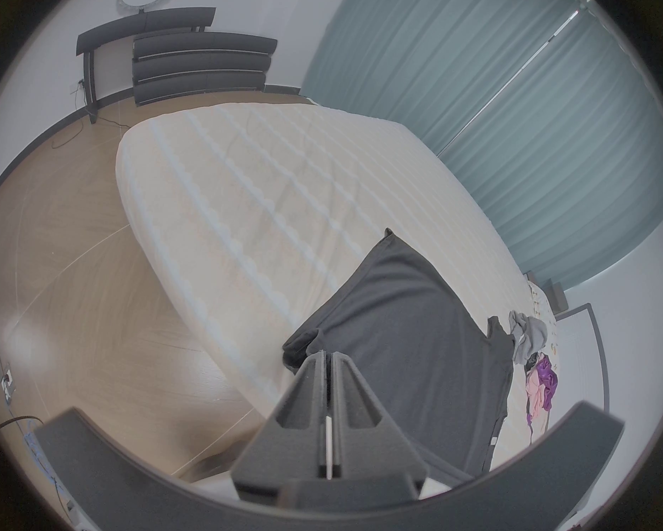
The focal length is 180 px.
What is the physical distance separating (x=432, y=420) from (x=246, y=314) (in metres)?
0.322

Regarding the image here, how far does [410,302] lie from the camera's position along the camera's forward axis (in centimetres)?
29.9

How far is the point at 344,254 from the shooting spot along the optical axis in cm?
28.6

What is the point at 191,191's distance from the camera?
0.697 ft

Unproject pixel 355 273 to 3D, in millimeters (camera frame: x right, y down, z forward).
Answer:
(36, 12, 276)

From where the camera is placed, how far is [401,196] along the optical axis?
0.457m

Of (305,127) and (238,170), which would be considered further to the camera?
(305,127)

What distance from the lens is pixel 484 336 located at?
1.205 ft

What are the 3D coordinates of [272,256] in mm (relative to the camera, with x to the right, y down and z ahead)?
(-76, -12, 232)

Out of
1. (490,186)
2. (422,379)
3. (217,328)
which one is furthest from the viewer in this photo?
(490,186)

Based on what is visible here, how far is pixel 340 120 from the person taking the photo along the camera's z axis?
553 millimetres

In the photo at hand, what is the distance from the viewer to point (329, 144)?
42.3 centimetres

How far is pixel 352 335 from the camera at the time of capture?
0.228 meters

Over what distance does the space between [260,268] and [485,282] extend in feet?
2.204

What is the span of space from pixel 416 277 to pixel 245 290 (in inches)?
11.58

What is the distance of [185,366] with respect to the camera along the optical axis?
1.394 ft

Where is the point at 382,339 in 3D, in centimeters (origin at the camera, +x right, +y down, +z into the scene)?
(7.2, 10.4, 24.5)

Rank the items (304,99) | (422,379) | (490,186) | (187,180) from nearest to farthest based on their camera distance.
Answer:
1. (187,180)
2. (422,379)
3. (490,186)
4. (304,99)

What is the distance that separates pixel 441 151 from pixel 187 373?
6.501ft

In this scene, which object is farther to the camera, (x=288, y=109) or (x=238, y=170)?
(x=288, y=109)

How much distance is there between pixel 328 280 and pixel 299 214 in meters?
0.113

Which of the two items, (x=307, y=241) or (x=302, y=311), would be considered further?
(x=307, y=241)

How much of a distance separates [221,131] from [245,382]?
43.1cm
